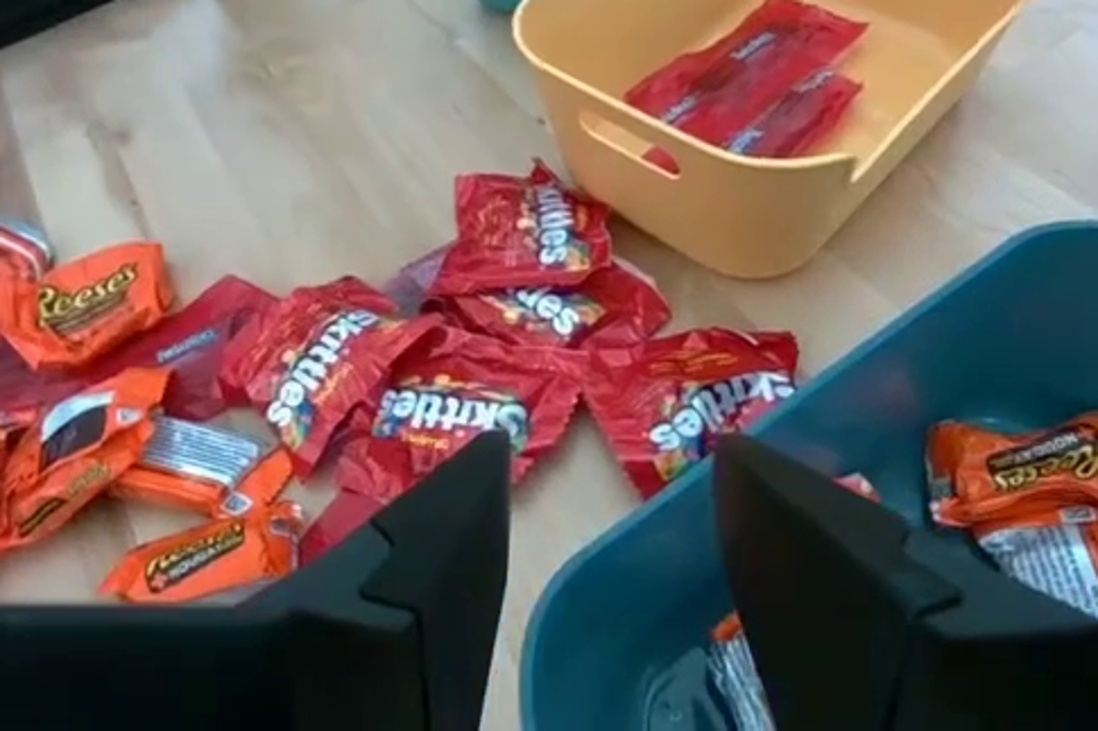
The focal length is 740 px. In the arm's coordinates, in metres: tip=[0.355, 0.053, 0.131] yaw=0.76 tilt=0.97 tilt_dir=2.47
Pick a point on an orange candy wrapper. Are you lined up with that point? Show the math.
Orange candy wrapper: pixel (69, 313)
Spot straight below the gripper: (671, 633)
Gap right in the image ≈ -0.242 m
Gap up in the image ≈ 0.133 m
Image right, in the arm's axes = (cos(yaw), sin(yaw)) = (cos(0.76), sin(0.76)) = (0.725, 0.689)
Image up, in the arm's axes = (-sin(yaw), cos(yaw)) = (-0.689, 0.725)
Move = gap right × image right + gap up × image up = -0.242 × (0.725, 0.689) + 0.133 × (-0.689, 0.725) = (-0.267, -0.070) m
New position = tip + move = (0.355, 0.053) + (-0.267, -0.070) = (0.088, -0.017) m
Length of the move = √((-0.267)² + (-0.070)²) = 0.276 m
Lined up (within 0.02 m)? 0.276 ≥ 0.02, so no
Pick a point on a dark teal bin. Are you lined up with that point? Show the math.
Dark teal bin: pixel (1090, 315)
Spot straight below the gripper: (671, 633)
Gap right in the image ≈ 0.128 m
Gap up in the image ≈ 0.076 m
Image right, in the arm's axes = (cos(yaw), sin(yaw)) = (cos(0.76), sin(0.76)) = (0.725, 0.689)
Image up, in the arm's axes = (-sin(yaw), cos(yaw)) = (-0.689, 0.725)
Move = gap right × image right + gap up × image up = 0.128 × (0.725, 0.689) + 0.076 × (-0.689, 0.725) = (0.040, 0.143) m
New position = tip + move = (0.355, 0.053) + (0.040, 0.143) = (0.395, 0.196) m
Length of the move = √(0.040² + 0.143²) = 0.148 m
Lined up (within 0.02 m)? 0.148 ≥ 0.02, so no
